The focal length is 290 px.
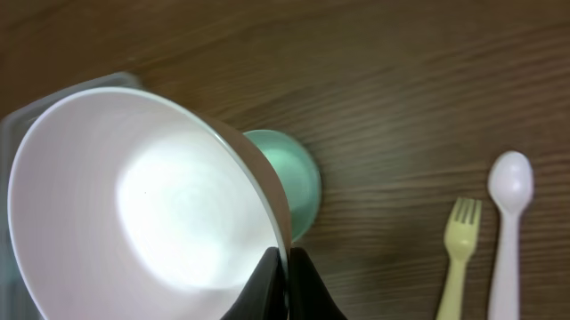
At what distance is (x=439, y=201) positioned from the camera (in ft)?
0.920

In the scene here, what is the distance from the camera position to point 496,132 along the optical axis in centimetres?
27.5

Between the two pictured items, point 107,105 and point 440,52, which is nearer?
point 107,105

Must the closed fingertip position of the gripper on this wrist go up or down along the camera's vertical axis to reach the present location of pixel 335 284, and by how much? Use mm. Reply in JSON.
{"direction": "down", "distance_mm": 94}

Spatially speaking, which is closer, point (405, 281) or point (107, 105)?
point (107, 105)

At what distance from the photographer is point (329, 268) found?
300mm

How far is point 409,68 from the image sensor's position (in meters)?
0.307

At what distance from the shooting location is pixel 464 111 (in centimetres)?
28.6

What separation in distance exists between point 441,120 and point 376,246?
0.144 metres

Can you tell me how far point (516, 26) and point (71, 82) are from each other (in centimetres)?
58.4

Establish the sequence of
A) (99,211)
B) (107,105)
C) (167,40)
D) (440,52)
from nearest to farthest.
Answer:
1. (107,105)
2. (99,211)
3. (440,52)
4. (167,40)

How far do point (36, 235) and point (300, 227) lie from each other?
9.02 inches

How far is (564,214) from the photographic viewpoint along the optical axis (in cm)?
25.1

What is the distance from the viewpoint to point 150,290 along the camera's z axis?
14.1 cm

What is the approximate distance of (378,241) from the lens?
0.954 ft

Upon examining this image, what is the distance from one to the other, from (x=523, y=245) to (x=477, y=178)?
0.068 meters

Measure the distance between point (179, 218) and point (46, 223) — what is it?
0.053m

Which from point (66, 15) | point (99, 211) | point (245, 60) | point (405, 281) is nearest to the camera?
point (99, 211)

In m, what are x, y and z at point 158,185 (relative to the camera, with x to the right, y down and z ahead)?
(-0.060, 0.013, 0.139)

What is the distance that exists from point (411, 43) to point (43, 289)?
353 mm

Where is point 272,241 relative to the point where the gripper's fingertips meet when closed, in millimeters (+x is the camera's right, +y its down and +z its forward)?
(-5, 3, 36)

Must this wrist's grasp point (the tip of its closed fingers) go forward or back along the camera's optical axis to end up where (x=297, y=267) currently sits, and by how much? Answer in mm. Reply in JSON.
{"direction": "back", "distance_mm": 18}

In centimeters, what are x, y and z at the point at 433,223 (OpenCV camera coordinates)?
(14.6, 6.3, 27.9)

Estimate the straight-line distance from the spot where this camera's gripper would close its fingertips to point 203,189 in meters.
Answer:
0.059

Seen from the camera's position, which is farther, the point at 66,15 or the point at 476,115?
the point at 66,15

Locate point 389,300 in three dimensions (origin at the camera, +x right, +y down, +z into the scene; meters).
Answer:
(0.104, 0.138, 0.280)

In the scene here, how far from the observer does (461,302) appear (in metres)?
0.263
